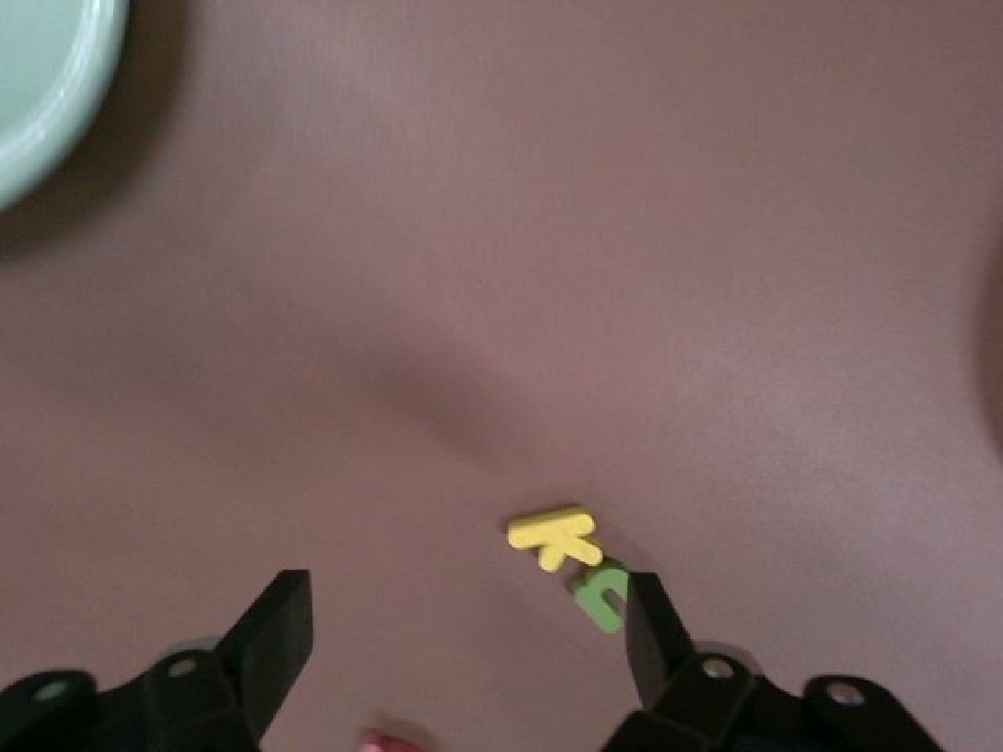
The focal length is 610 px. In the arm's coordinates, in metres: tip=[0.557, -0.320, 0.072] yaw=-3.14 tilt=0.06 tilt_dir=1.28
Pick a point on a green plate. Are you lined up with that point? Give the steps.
Green plate: pixel (60, 46)
Where the gripper would land: (484, 510)
Offset right in the picture ≈ -0.143 m
Offset up in the picture ≈ 0.173 m
Picture right, in the arm's axes = (cos(yaw), sin(yaw)) = (cos(-3.14), sin(-3.14)) = (-1.000, -0.002)
Picture up, in the arm's axes = (-sin(yaw), cos(yaw)) = (0.002, -1.000)
Move = offset right * picture right + offset up * picture up = -0.143 * (-1.000, -0.002) + 0.173 * (0.002, -1.000) = (0.143, -0.173) m
New position = tip + move = (0.557, -0.320) + (0.143, -0.173) = (0.700, -0.493) m
Distance to move = sqrt(0.143^2 + (-0.173)^2) = 0.224 m
Lined up (within 0.02 m)? 0.224 >= 0.02, so no
